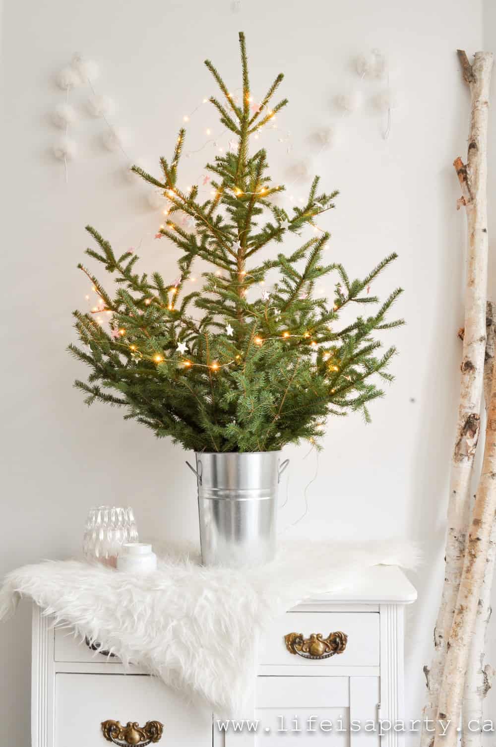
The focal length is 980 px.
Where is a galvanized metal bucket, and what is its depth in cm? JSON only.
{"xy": [238, 506], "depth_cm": 152.1}
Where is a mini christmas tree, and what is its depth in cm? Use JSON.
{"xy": [227, 323], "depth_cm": 154.1}
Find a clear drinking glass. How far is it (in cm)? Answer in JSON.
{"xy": [107, 533], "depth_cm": 158.8}
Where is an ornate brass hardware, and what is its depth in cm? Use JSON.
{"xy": [316, 645], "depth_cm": 147.2}
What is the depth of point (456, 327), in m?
1.816
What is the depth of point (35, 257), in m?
1.837
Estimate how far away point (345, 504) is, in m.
1.809
